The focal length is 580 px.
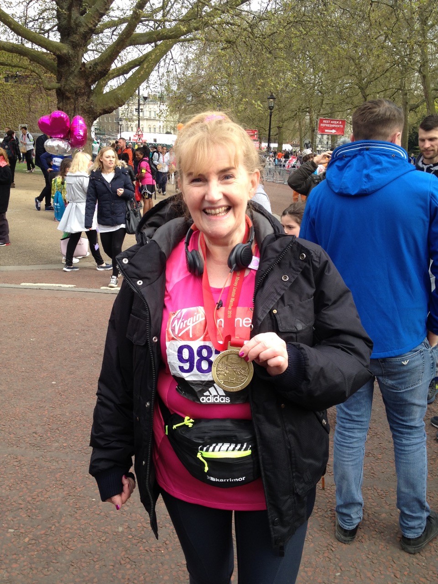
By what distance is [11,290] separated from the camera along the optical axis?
309 inches

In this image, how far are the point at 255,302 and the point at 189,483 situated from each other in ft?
2.04

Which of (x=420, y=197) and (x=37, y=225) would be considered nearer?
(x=420, y=197)

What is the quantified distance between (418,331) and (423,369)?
0.17m

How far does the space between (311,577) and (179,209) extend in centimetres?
181

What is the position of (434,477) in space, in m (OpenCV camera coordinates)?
(1.30, 1.12, 3.50)

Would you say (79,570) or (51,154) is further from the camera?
(51,154)

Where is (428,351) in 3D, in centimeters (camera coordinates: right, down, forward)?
(97, 28, 268)

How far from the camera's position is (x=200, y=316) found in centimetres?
179

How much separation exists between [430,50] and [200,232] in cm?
2570

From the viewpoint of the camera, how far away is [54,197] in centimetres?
1062

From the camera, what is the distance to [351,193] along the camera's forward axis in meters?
2.59

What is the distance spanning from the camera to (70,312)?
6820 millimetres

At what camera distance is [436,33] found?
22328mm

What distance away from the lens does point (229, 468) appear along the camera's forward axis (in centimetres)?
170

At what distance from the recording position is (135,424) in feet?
6.19

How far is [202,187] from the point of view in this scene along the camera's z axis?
179 centimetres

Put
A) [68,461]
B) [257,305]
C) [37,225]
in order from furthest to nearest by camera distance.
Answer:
1. [37,225]
2. [68,461]
3. [257,305]

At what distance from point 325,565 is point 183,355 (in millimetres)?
1604

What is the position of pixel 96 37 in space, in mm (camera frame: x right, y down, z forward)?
(-4123, -8530, 19484)

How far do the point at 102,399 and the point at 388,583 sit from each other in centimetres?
165

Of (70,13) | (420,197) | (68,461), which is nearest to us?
(420,197)

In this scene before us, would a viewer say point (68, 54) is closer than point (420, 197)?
No
